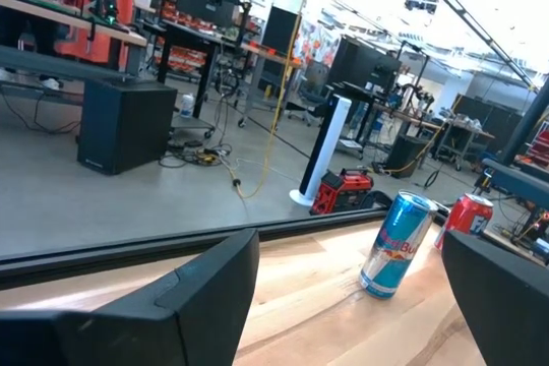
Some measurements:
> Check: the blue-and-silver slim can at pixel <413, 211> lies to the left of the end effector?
No
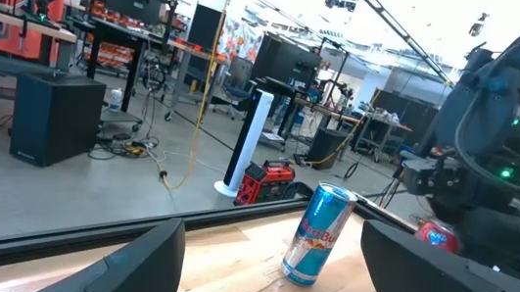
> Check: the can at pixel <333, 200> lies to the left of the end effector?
No
